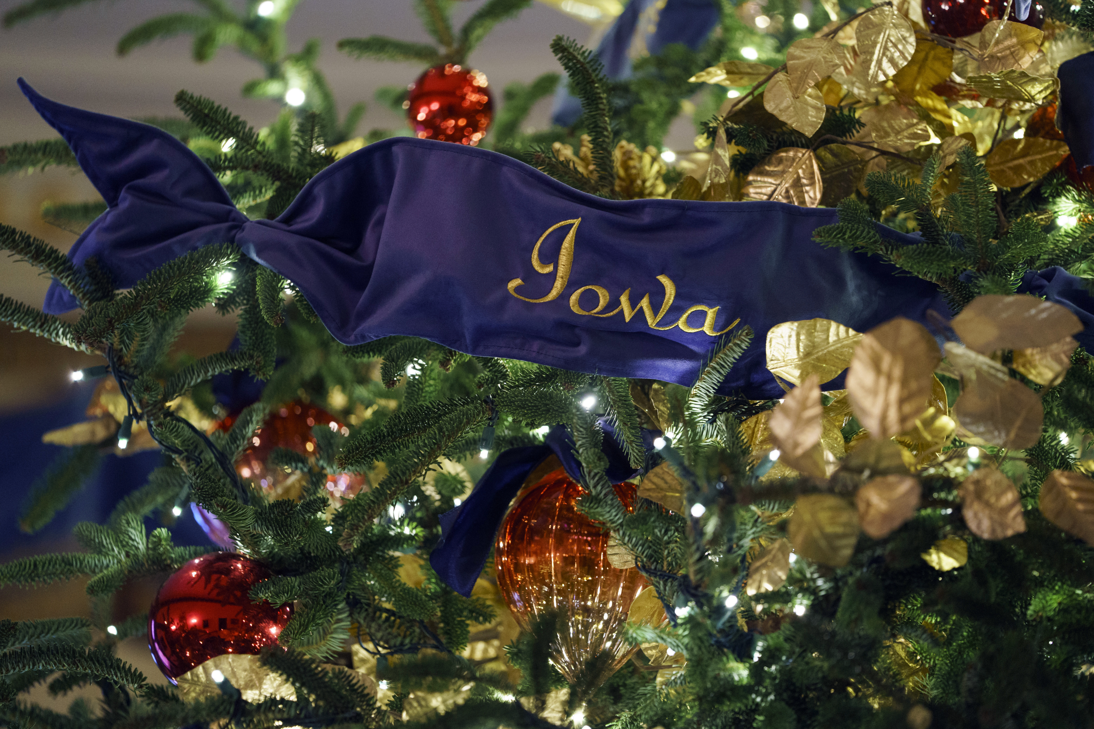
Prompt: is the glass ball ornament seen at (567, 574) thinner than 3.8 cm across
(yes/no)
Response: no

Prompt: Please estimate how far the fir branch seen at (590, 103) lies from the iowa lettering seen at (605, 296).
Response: approx. 17.1 cm

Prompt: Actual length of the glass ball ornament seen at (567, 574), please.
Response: approx. 13.2 cm

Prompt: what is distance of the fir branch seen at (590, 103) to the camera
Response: approx. 63.2 cm

